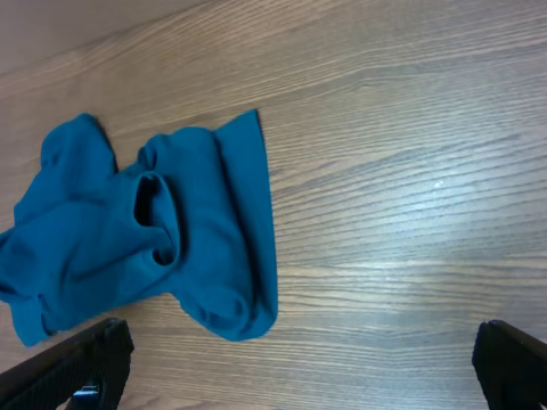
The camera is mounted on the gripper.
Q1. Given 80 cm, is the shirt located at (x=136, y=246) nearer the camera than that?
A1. Yes

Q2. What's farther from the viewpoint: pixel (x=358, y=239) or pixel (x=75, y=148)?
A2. Pixel (x=75, y=148)

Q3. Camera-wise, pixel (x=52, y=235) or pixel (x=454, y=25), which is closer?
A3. Pixel (x=454, y=25)

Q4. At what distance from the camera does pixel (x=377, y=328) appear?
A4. 39.3 cm

